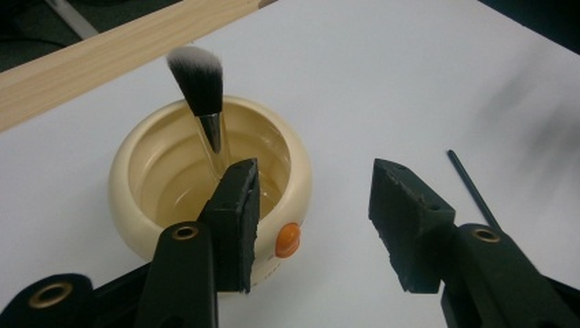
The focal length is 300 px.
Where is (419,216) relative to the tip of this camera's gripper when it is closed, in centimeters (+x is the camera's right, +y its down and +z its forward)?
(2.2, 0.5, -4.1)

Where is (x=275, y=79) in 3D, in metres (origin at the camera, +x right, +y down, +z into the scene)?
(-0.016, -0.089, 0.315)

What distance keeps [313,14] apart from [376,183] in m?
0.35

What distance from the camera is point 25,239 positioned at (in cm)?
20.6

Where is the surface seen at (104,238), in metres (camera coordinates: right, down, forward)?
(-0.134, 0.054, 0.213)

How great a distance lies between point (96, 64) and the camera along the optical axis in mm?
319

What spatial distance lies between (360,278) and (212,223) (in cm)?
18.3

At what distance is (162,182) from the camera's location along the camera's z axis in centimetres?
19.7

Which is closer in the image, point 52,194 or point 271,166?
point 271,166

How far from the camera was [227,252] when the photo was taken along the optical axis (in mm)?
74

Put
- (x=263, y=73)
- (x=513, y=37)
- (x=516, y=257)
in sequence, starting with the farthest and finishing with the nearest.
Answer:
(x=513, y=37) > (x=263, y=73) > (x=516, y=257)

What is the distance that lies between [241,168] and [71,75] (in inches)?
12.39

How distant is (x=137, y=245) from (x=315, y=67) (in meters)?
0.27

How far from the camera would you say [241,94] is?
0.979 ft

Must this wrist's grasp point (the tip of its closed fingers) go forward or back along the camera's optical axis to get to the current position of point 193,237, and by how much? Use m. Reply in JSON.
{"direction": "back", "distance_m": 0.046}

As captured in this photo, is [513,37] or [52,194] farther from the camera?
[513,37]

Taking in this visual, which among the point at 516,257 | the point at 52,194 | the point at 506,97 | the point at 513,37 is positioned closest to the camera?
the point at 516,257

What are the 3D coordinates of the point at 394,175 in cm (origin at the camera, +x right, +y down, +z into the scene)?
(3.1, 0.3, 8.8)

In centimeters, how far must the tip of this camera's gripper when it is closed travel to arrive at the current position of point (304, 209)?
3.9

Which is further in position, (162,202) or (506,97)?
(506,97)

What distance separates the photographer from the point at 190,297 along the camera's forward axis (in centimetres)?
5.2

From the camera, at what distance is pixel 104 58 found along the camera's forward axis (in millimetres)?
325

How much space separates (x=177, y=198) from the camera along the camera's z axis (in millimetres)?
222

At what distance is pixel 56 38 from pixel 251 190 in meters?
1.51

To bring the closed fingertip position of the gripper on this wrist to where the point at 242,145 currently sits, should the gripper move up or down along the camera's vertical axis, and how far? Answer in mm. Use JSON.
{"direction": "up", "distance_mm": 20}

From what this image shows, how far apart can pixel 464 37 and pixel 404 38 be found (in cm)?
9.2

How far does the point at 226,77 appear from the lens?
30.7 centimetres
